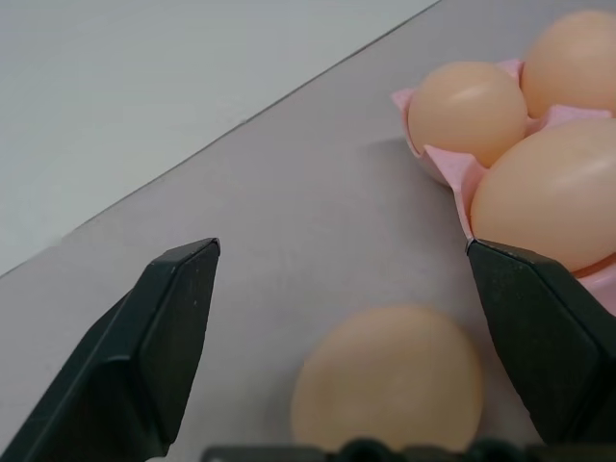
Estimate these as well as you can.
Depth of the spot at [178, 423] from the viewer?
About 7.2 cm from the camera.

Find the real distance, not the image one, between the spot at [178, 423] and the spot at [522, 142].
Roughly 11.3 cm.

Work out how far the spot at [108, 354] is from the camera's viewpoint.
Maybe 5.9 cm.

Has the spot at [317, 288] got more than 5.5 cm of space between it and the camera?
Yes

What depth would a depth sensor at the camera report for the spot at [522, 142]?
Close to 10.8 cm.

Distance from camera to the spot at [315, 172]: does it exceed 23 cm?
No

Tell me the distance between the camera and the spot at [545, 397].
I'd estimate 7.1 cm.

